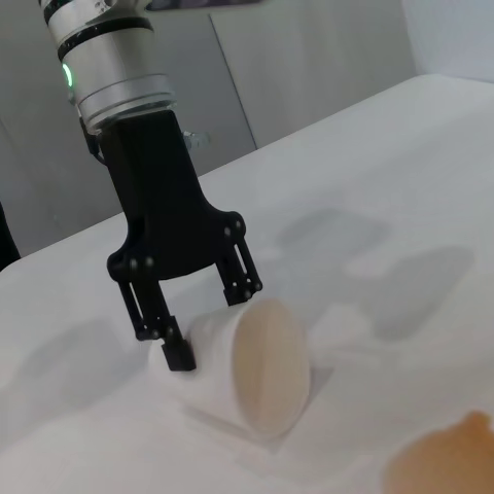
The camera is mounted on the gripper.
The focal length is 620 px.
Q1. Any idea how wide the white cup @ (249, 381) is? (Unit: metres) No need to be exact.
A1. 0.08 metres

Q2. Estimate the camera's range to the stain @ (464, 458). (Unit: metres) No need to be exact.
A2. 0.31 metres

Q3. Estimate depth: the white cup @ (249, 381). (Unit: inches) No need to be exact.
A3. 14 inches

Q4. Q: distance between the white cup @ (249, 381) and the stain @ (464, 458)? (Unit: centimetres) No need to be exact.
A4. 12 centimetres

